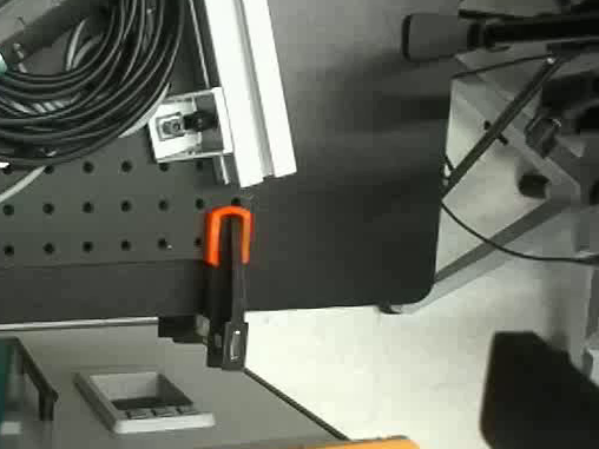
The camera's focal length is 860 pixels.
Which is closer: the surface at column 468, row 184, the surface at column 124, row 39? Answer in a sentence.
The nearer one is the surface at column 124, row 39.
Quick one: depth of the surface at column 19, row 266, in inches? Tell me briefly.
Roughly 20.9 inches from the viewpoint.
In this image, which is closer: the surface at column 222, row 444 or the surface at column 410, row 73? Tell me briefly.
The surface at column 410, row 73, I think.
